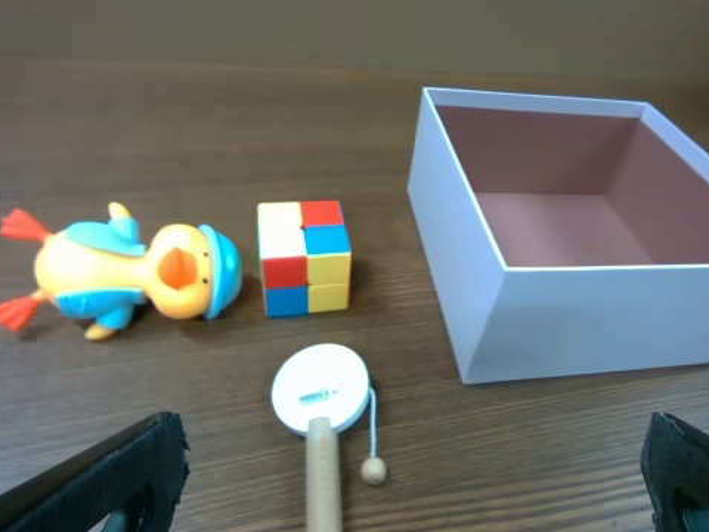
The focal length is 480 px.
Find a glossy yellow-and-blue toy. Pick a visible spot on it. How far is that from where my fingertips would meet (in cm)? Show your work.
Where the fingertips would meet: at (410, 437), depth ≈ 9.5 cm
Glossy yellow-and-blue toy: at (98, 271), depth ≈ 24.5 cm
Forward = object depth − fingertip depth = 24.5 − 9.5 = 15.0 cm
Right of the fingertips ≈ -16.3 cm
Down from the fingertips ≈ -3.2 cm
Straight-line distance = √(forward² + right² + down²) = √(15.0² + (-16.3)² + (-3.2)²) = 22.4 cm
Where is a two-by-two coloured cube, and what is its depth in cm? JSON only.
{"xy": [305, 250], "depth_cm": 26.6}
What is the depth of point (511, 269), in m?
0.213
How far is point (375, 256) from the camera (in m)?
0.344
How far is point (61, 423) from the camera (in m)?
0.228
